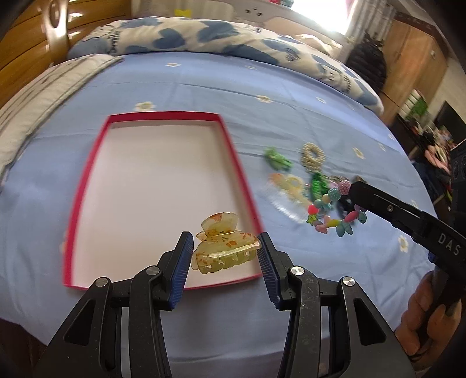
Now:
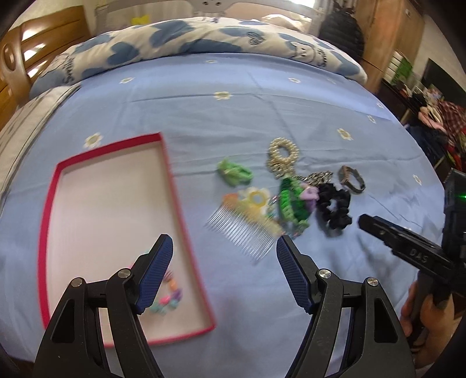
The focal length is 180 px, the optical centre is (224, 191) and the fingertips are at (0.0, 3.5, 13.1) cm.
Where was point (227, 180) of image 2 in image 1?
[273, 164]
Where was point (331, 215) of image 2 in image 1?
[349, 207]
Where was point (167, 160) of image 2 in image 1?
[227, 137]
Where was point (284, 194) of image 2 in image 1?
[316, 183]
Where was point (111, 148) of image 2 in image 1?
[169, 115]
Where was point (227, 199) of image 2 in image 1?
[272, 177]
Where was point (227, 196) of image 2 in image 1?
[272, 175]
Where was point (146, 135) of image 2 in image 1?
[205, 113]
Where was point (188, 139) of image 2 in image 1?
[238, 126]
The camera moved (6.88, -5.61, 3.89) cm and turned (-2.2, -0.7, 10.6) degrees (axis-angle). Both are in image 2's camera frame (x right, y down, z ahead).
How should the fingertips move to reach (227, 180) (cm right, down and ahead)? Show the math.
In image 1: (273, 164)
Lens distortion: small
Corrected for the turn = (273, 164) rotated by (2.2, 0.7, -10.6) degrees = (269, 148)
Shift in x = 269 − 227 = 42 px
Pixels from centre = 269 − 224 = 45 px
Depth = (focal length × move right − pixels from centre × move ahead) ÷ shift = (180 × 6.88 − 45 × 3.89) ÷ 42 = (1238.4 − 175.05) ÷ 42 = 1063.35 ÷ 42 = 25.3 cm
Right of the camera = (x − centre x) × depth ÷ focal length = (227 − 224) × 25.3 ÷ 180 = 0.4 cm
Down from the camera = (y − centre y) × depth ÷ focal length = (180 − 191) × 25.3 ÷ 180 = -1.5 cm
Offset = (right, down, depth) − fingertips = (0.4, -1.5, 25.3) − (0.0, 3.5, 13.1) = (0.4, -5.0, 12.2) cm
Between the fingers? no
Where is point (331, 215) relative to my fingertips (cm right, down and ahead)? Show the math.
In image 1: (349, 207)
Lens distortion: too large to triangulate
Depth by eye ≈ 20.9 cm
Right of the camera ≈ 14.2 cm
Down from the camera ≈ 3.2 cm
Offset = (right, down, depth) − fingertips = (14.2, 3.2, 20.9) − (0.0, 3.5, 13.1) = (14.2, -0.3, 7.8) cm
Between the fingers? no
